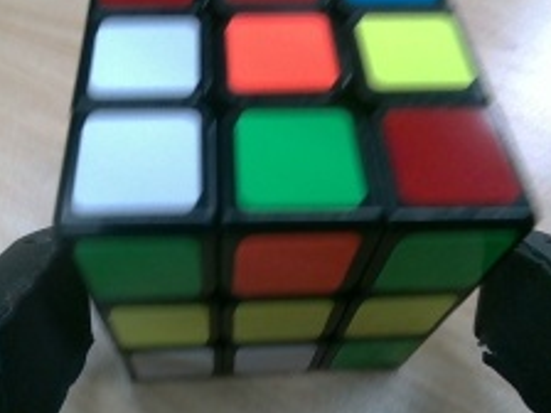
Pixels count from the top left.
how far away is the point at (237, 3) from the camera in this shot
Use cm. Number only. 7.0
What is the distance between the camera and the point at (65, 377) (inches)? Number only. 3.1
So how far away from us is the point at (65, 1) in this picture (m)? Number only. 0.167
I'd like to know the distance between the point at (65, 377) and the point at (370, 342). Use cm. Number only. 4.7
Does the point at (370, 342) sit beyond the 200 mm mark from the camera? no
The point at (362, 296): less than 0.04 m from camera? no
